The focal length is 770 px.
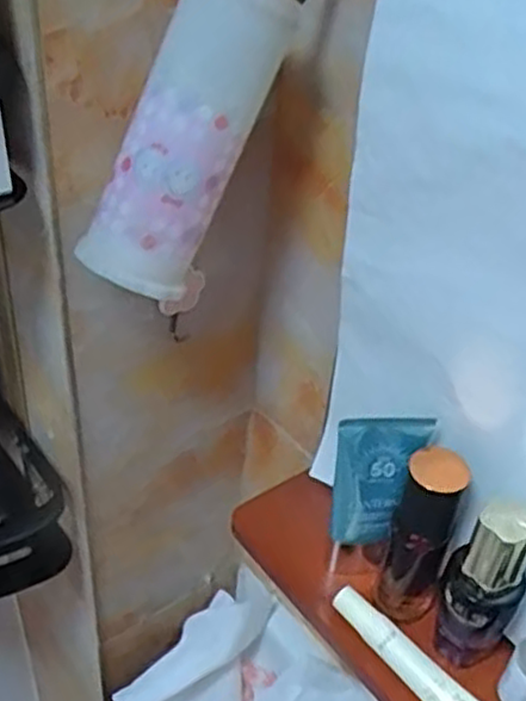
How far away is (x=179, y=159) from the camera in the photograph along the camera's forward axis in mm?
380

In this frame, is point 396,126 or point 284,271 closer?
point 396,126

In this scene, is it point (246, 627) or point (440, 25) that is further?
point (246, 627)

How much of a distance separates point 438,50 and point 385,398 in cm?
19.7

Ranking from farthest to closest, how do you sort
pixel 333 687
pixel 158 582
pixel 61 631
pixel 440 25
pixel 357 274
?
1. pixel 61 631
2. pixel 158 582
3. pixel 333 687
4. pixel 357 274
5. pixel 440 25

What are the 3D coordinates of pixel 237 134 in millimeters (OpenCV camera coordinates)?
(-13, -109, 393)

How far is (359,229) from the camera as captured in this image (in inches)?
16.36

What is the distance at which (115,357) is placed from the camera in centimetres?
50.1

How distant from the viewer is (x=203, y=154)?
38.2cm

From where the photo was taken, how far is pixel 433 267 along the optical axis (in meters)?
0.386

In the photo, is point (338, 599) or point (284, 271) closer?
point (338, 599)

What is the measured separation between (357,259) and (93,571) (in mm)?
347

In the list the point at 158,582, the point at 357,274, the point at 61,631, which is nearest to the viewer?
the point at 357,274

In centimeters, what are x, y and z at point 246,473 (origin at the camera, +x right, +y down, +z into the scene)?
(-1.4, 10.7, 66.4)

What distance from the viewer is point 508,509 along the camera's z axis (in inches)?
15.34

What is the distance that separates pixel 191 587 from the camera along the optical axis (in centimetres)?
71.6

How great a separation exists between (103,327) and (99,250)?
9.6cm

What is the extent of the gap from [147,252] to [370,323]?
13.4cm

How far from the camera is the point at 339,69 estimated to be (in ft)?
1.423

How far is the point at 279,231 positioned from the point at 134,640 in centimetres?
40.8

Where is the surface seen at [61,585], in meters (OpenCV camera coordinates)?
(-0.226, 0.265, 0.859)

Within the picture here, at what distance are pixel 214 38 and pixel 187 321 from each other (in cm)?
20.0

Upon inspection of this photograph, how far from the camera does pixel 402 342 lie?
0.430 meters
